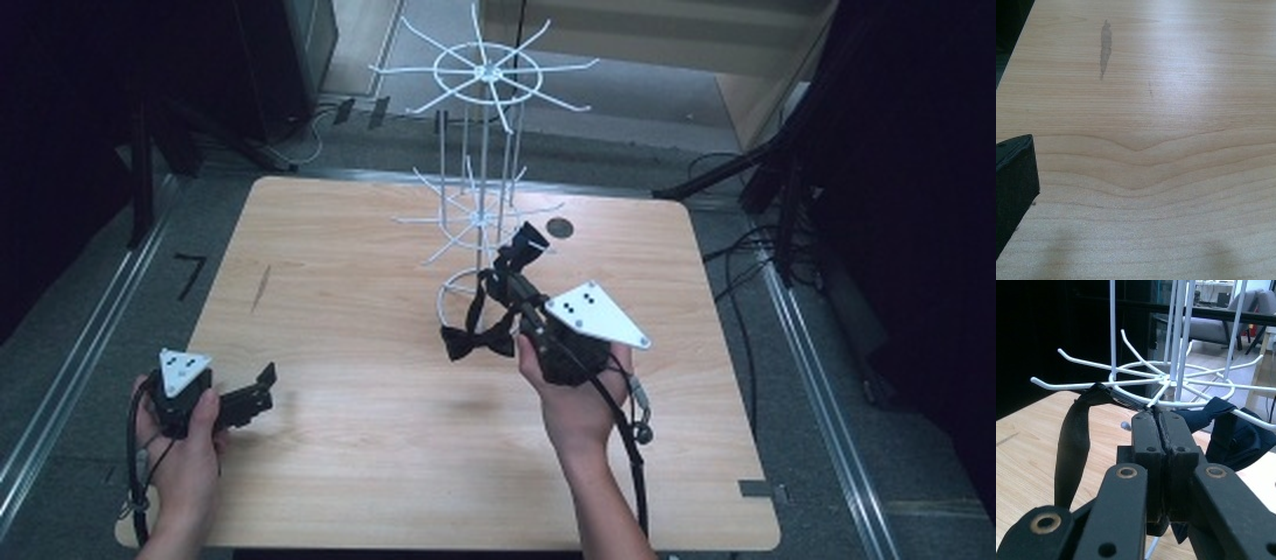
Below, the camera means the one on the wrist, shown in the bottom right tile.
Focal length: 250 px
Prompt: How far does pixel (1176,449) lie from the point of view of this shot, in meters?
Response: 0.080 meters

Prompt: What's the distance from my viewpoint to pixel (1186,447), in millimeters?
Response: 81 millimeters

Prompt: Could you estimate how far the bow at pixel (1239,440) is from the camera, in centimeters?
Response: 17.8 centimeters

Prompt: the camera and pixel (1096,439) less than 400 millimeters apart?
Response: nope

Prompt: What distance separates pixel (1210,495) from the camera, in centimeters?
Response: 6.2 centimeters

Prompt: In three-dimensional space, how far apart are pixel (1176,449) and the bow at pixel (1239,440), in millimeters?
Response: 116 millimeters

